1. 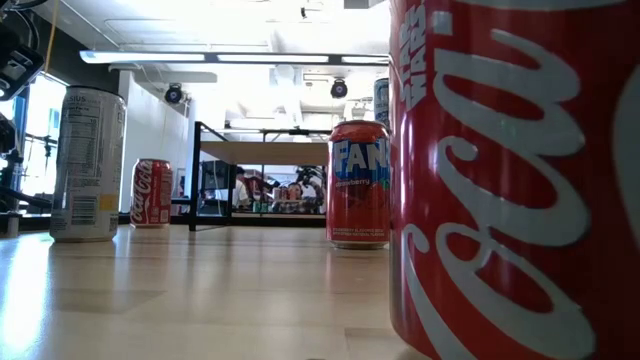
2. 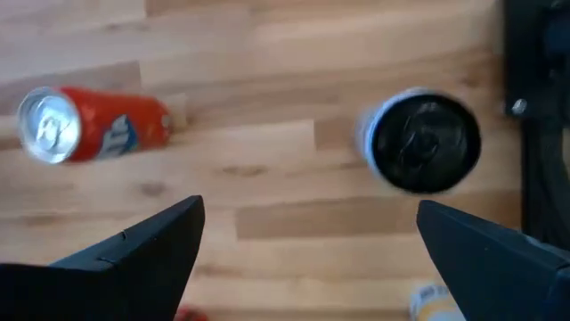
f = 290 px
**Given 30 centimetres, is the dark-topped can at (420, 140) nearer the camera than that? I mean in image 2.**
Yep

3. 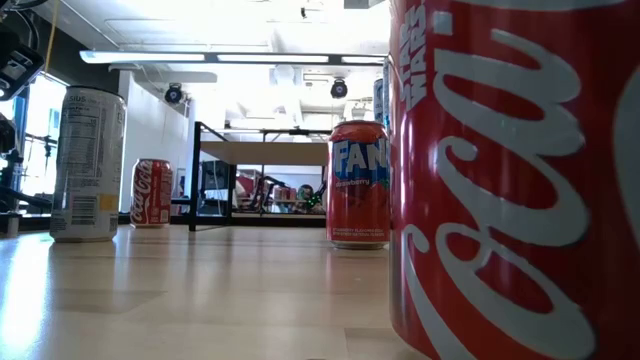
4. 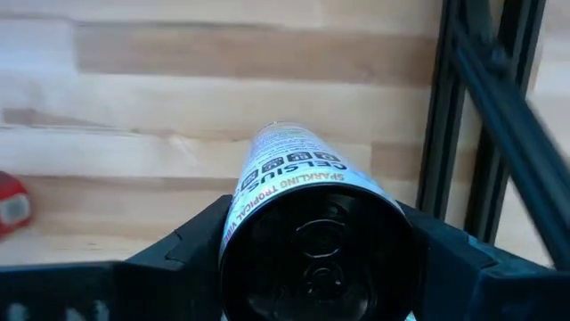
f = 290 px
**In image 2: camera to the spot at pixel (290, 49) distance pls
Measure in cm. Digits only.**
30.5

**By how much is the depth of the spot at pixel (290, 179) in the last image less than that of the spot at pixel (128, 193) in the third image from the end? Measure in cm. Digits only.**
27.7

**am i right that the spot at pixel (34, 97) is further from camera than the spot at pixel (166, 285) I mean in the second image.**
Yep

